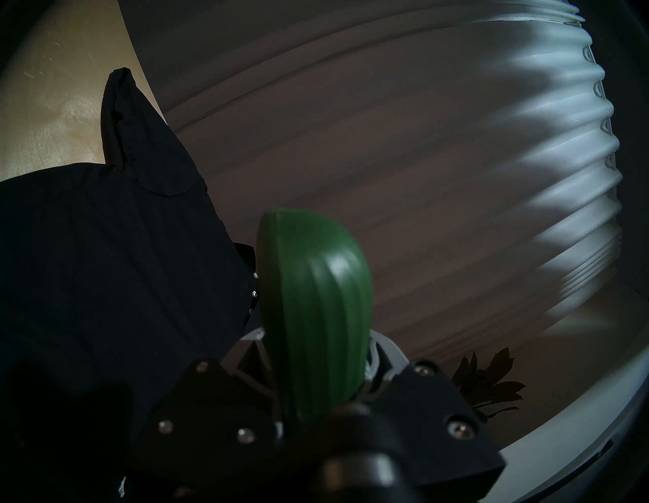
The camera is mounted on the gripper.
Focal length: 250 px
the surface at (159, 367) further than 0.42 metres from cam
no
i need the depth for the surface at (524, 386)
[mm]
979 millimetres
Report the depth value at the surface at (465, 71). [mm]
862 millimetres
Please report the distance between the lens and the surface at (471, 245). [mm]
1128 millimetres
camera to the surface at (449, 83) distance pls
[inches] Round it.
35 inches
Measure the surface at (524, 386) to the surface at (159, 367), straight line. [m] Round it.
1.47 metres
